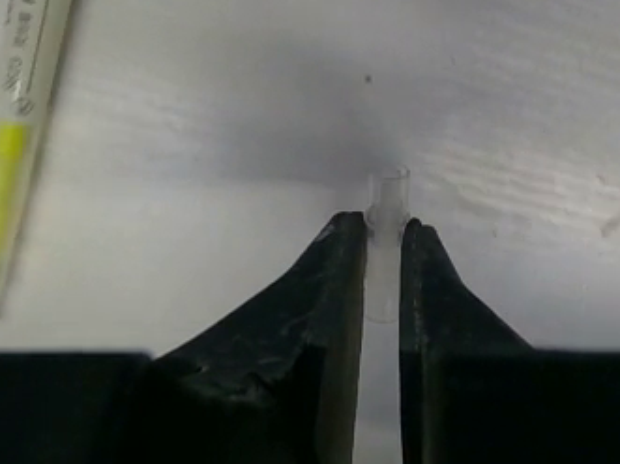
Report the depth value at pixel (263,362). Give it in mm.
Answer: 79 mm, roughly.
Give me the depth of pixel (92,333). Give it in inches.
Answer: About 7 in from the camera.
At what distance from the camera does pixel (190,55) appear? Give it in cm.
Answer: Somewhere near 15 cm.
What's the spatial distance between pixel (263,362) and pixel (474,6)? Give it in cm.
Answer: About 9 cm, straight-line.
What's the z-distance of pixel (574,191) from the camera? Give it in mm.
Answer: I'd estimate 164 mm.
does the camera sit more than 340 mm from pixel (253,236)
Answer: no
